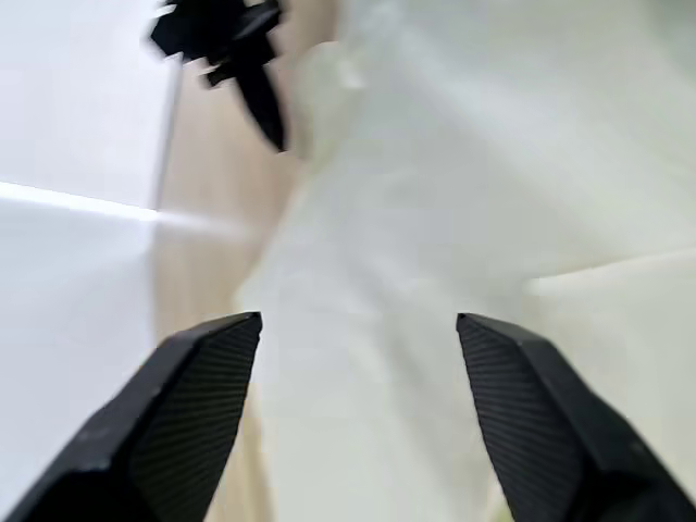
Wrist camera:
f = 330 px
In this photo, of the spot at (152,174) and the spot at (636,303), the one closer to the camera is the spot at (636,303).
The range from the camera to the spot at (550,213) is 12.8 centimeters.
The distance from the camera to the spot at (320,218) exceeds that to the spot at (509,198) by 11.3 centimeters.
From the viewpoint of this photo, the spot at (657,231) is 10.3 centimeters away.
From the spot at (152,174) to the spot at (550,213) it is 93.0 centimeters.
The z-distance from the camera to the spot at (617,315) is 11.1 centimeters.
